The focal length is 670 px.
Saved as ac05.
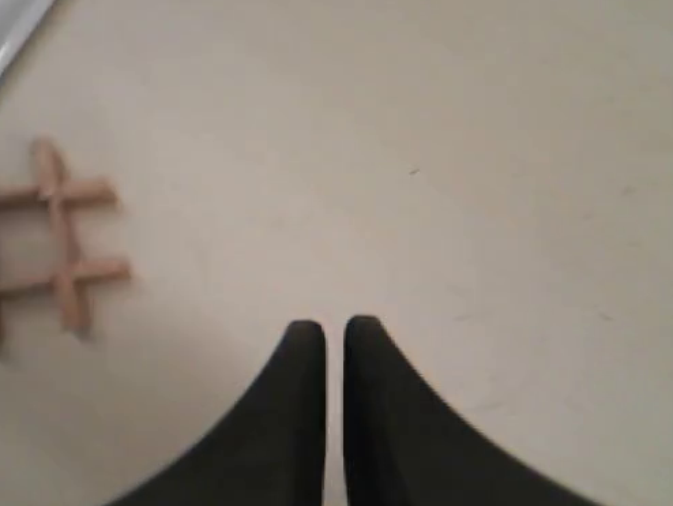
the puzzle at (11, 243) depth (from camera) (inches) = 10
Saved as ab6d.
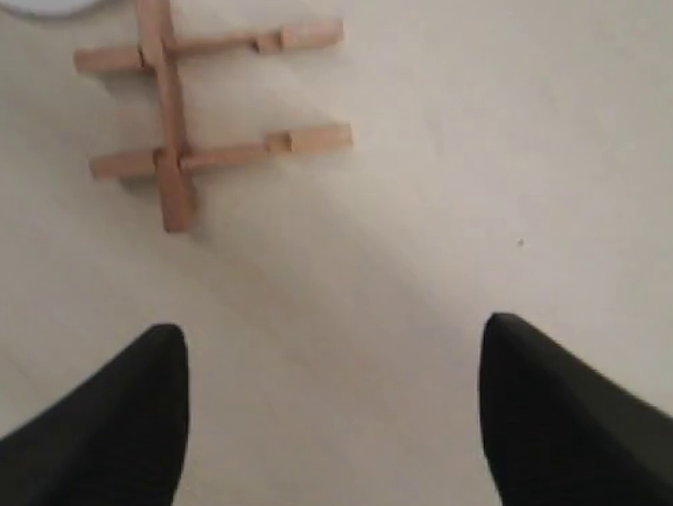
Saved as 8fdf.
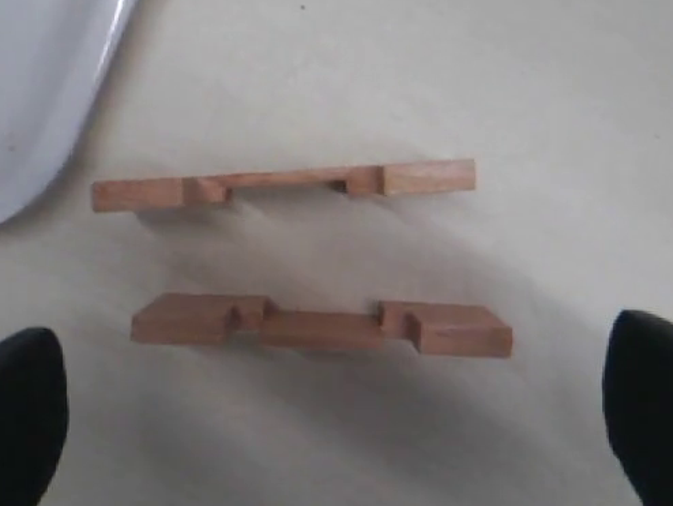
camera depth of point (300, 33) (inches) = 6
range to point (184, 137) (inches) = 6
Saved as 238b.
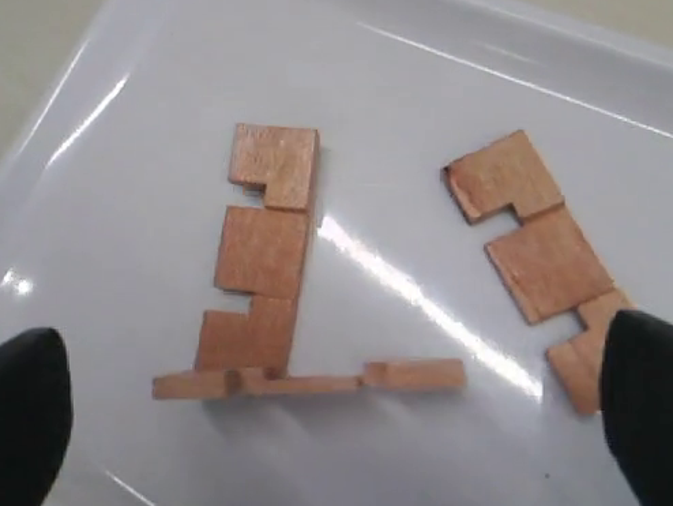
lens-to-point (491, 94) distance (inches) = 8
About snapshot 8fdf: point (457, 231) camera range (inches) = 6
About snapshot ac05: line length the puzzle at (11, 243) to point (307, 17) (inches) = 6
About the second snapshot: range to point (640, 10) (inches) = 9
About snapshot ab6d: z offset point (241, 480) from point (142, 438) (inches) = 6
